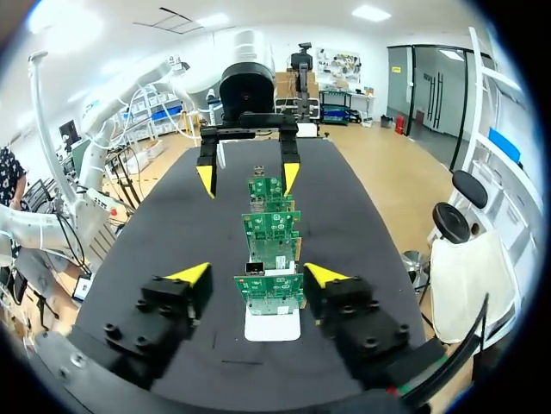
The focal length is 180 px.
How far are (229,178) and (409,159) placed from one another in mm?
2918

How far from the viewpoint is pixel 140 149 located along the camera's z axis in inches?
122.83

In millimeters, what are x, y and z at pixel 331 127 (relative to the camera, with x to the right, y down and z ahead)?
(1333, -1503, 3284)

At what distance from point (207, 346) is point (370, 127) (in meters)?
4.405

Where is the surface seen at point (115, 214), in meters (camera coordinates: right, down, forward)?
(-0.581, 0.049, 0.534)

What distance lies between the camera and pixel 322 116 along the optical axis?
3.283m

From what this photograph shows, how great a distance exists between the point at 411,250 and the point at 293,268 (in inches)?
54.94

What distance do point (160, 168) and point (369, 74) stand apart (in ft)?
15.455

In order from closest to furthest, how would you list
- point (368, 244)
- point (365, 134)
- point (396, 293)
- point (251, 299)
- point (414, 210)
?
point (251, 299) → point (396, 293) → point (368, 244) → point (414, 210) → point (365, 134)

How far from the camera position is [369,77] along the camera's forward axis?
9.554 ft

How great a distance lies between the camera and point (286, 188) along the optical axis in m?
0.214

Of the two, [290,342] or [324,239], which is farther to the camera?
[324,239]

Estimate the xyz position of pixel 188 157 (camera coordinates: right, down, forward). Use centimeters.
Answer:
(-32.5, -19.1, 71.9)

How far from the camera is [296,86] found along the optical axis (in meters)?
1.995

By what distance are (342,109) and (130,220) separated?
3925mm

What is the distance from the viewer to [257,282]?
0.143 metres

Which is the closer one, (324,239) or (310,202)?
(324,239)

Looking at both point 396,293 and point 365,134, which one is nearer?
point 396,293

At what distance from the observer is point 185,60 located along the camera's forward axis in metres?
2.867

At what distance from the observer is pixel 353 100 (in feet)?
10.788

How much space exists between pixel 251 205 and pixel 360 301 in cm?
23.3

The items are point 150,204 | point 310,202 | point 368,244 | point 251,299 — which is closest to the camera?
point 251,299

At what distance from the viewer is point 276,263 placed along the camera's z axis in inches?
10.12
